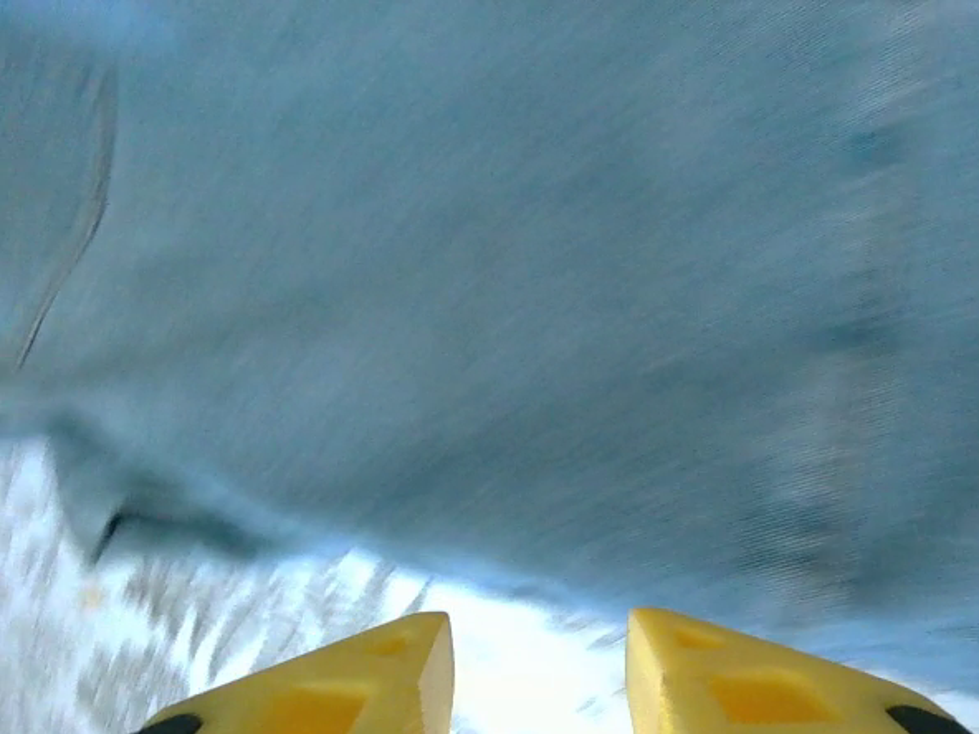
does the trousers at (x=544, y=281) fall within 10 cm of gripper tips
no
